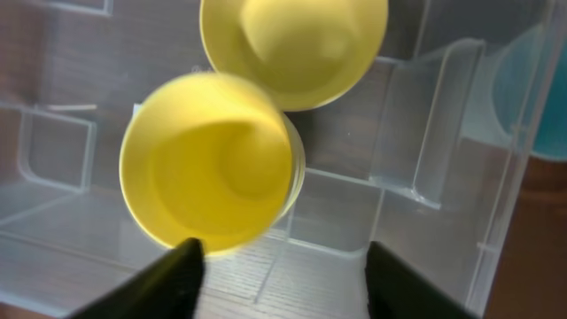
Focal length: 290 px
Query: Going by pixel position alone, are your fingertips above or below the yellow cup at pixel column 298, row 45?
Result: below
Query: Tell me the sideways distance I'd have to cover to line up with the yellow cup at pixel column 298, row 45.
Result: right by 1.2 centimeters
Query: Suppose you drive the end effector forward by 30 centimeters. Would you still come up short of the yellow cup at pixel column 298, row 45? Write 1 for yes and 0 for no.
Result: 0
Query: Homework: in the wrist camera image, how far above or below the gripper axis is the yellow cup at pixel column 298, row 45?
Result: up by 5.9 centimeters
